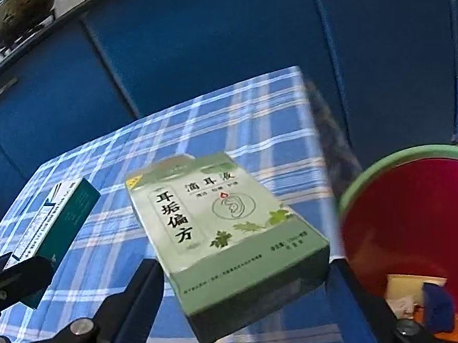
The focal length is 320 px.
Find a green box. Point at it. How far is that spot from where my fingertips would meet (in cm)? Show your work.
Where the fingertips would meet: at (245, 270), depth ≈ 12.9 cm
Green box: at (237, 255), depth ≈ 10.8 cm
Ahead = object depth − fingertip depth = 10.8 − 12.9 = -2.1 cm
Right of the fingertips ≈ -0.3 cm
Down from the fingertips ≈ -1.2 cm
Straight-line distance = √(ahead² + right² + down²) = √((-2.1)² + (-0.3)² + (-1.2)²) = 2.4 cm
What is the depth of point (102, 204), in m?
0.356
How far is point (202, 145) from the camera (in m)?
0.368
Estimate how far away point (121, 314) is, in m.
0.080
